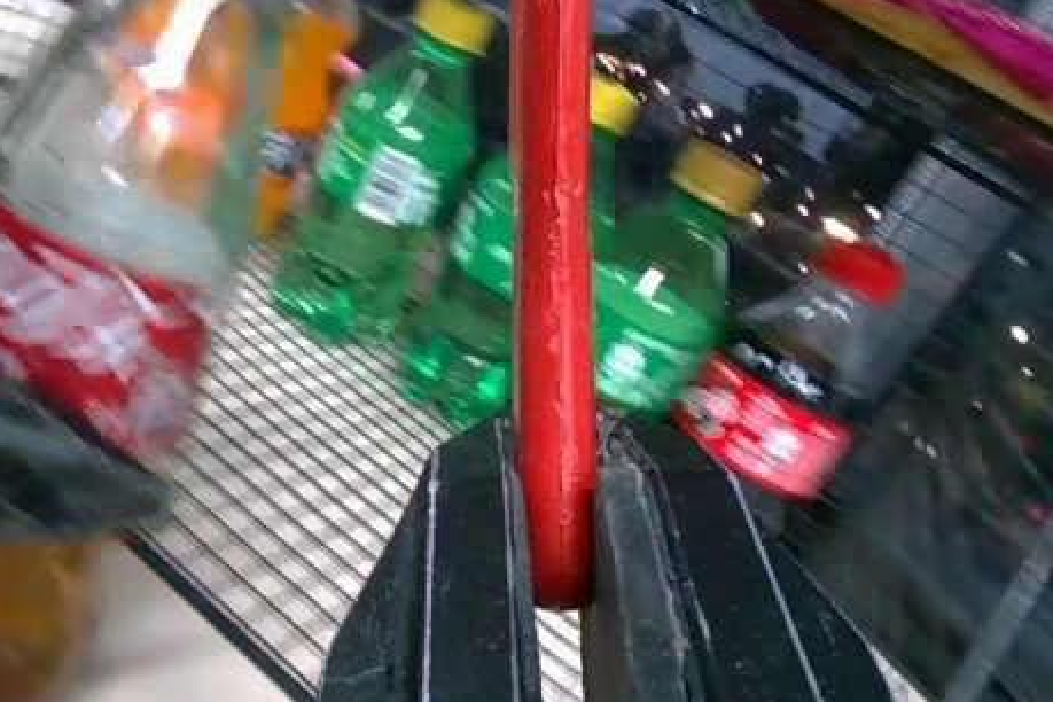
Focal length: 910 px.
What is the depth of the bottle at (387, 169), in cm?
40.0
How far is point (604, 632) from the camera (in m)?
0.075
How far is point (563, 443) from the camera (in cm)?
8.2
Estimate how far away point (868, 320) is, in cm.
32.6
